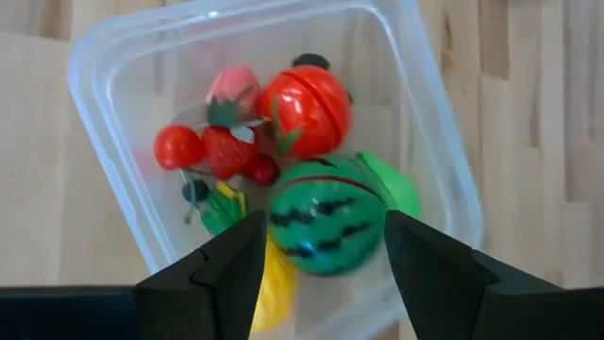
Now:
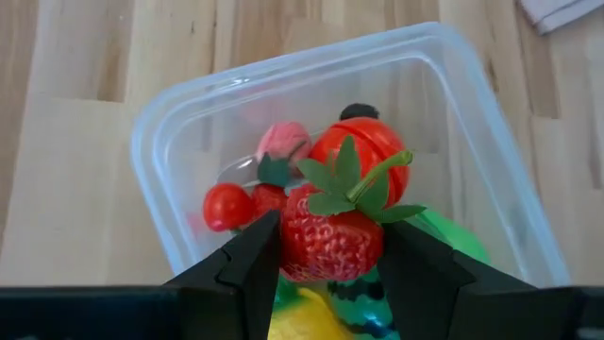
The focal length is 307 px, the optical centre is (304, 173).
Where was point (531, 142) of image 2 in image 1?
[479, 100]
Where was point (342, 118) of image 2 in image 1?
[292, 66]
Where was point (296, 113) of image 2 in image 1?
[250, 60]
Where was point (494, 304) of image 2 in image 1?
on the gripper
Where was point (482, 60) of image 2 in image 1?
[440, 18]
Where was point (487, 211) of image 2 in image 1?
[431, 162]
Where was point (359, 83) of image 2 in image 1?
[314, 33]
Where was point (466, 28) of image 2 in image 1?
out of view
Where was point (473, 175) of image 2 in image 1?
[420, 128]
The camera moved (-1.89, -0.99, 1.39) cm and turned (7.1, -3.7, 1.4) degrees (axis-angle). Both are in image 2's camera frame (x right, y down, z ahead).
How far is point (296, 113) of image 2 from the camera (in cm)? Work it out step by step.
In image 1: (250, 60)
Lens distortion: small
Without the rotation = (250, 60) rotated by (-7.1, 3.7, -1.4) degrees = (270, 103)
Disparity in x = 270 - 296 = -26 px
Pixels from centre = 270 - 304 = -34 px
Depth = (focal length * move right - pixels from centre * move ahead) / disparity = (307 * (-1.89) - (-34) * 1.39) / (-26) = (-580.23 - (-47.26)) / (-26) = -532.97 / (-26) = 20.5 cm
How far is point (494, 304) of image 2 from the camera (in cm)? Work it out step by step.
In image 1: it moves with the camera, so can't triangulate
Depth by eye ≈ 4.9 cm
